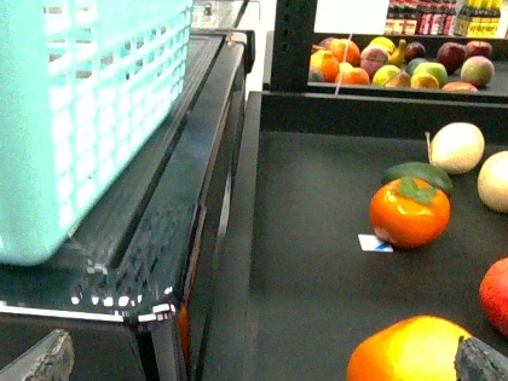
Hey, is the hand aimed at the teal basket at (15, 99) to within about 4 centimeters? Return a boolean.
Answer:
false
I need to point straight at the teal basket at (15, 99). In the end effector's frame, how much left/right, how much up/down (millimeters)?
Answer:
left: 74, up: 33
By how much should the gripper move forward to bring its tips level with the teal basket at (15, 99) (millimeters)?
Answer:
80
